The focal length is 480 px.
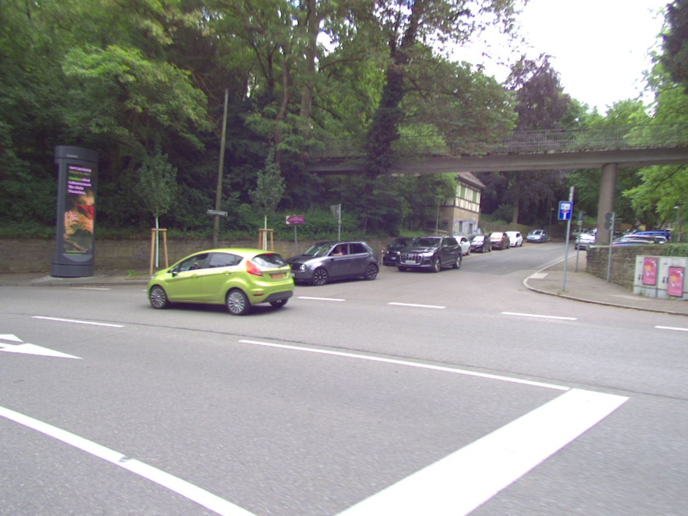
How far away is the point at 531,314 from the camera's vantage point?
412 inches

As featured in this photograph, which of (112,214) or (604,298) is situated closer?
(604,298)

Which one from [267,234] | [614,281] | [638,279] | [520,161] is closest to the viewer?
[638,279]

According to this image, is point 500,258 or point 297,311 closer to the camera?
point 297,311

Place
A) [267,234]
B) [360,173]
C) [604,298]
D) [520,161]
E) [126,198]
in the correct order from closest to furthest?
[604,298]
[126,198]
[267,234]
[520,161]
[360,173]

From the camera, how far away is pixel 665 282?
15357 mm

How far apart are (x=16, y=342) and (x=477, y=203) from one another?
1771 inches

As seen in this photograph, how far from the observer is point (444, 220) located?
43.8 metres

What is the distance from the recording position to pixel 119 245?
22.6 metres

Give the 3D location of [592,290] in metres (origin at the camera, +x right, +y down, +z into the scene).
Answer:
(9.25, 1.16, 17.94)

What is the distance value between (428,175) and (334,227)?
13.3 meters

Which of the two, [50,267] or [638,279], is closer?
[638,279]

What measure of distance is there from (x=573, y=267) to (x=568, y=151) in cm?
685

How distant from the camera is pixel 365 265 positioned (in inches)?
711

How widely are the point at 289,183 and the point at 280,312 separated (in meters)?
17.7

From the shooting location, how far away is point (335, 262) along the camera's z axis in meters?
17.1

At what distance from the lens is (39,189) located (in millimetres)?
22933

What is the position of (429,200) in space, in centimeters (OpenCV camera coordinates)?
(687, -454, 3888)

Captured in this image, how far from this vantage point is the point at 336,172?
33169 mm

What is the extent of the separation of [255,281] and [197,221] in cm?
1531

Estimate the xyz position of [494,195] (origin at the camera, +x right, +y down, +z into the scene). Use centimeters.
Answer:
(2094, -844, 6732)

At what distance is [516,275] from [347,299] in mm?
13599

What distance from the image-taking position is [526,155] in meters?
30.0
